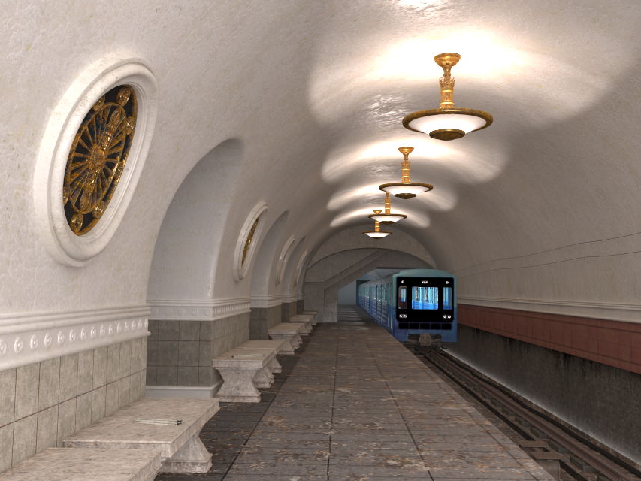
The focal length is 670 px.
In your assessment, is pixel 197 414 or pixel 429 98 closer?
pixel 197 414

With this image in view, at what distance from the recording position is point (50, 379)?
3.59 metres

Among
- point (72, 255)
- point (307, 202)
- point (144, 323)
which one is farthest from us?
point (307, 202)

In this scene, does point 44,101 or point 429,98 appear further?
point 429,98

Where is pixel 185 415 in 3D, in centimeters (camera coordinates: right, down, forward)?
(-90, 117, 450)

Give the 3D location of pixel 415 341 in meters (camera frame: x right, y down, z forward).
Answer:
(3.30, 3.49, 22.97)

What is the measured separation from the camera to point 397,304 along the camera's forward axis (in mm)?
22049

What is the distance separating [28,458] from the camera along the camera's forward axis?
3345mm

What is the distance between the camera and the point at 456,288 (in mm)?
22062

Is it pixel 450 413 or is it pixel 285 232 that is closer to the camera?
pixel 450 413

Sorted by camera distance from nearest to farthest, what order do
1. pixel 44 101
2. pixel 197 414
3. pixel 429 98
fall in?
pixel 44 101 < pixel 197 414 < pixel 429 98

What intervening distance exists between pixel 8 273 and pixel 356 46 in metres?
4.45

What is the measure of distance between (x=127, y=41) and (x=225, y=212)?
4.40 metres

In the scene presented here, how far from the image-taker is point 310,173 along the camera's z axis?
451 inches

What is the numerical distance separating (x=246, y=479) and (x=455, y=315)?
1795cm

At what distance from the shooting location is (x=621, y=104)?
23.3 feet

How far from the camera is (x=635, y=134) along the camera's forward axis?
737cm

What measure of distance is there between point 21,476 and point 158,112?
2.39 meters

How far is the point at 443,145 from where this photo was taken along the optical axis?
11.8m

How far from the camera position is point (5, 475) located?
9.95 feet

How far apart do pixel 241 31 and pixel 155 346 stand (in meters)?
4.51

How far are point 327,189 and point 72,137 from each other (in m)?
11.3

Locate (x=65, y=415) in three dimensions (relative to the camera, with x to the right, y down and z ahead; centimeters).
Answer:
(-143, 98, 379)
